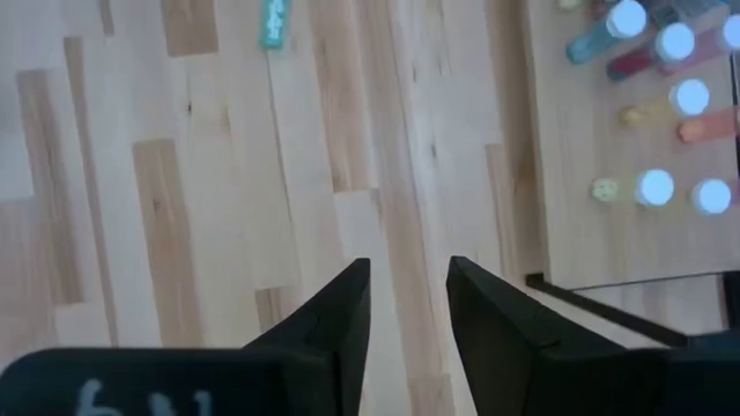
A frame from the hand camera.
Whether the small bottle at (672, 47) is to the gripper's right. Yep.
Measure the gap from the fingertips to the cap at (689, 93). About 12.1 inches from the cap at (689, 93).
Advance the TCP 4.3 inches along its approach direction: would it remain short of the small bottle at (672, 47)? Yep.
In the wrist-mounted camera's frame, is an up or a down shift needed to point at the small bottle at (672, 47)? Up from the camera's view.
